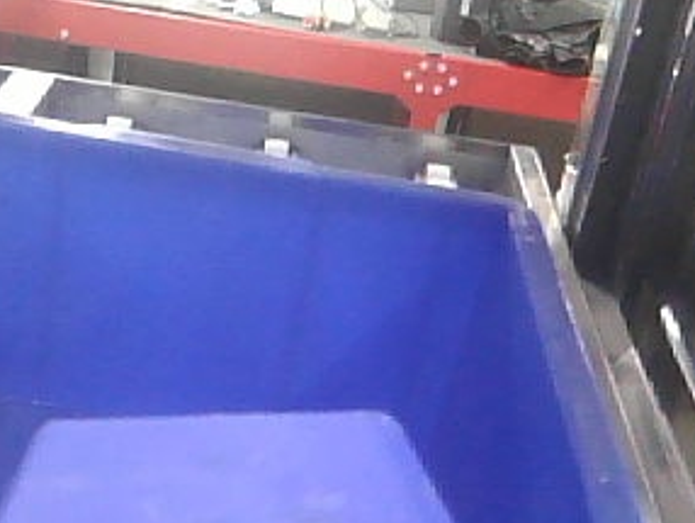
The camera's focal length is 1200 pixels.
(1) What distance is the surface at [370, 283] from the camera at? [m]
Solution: 0.643 metres
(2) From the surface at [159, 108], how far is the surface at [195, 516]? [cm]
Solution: 102.1 centimetres
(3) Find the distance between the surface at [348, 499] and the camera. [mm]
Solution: 97 millimetres
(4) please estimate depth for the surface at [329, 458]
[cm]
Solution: 10.5 centimetres
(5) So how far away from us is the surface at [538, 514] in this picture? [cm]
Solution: 46.5 centimetres
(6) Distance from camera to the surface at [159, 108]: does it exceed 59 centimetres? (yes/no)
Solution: yes
